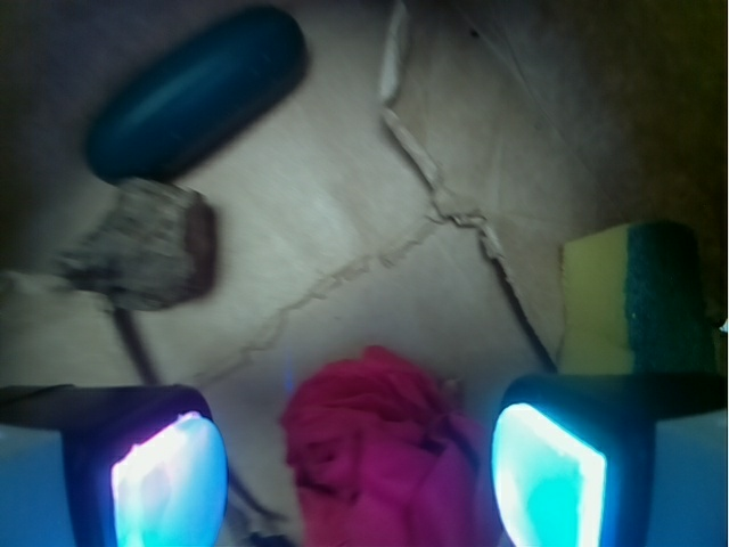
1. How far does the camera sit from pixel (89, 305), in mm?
107 mm
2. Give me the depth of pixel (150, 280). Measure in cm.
9.2 cm
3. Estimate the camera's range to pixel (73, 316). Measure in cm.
10.7 cm
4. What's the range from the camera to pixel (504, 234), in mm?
124 mm
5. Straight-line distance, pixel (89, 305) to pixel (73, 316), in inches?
0.2 in
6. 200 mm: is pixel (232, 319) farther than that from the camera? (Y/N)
N
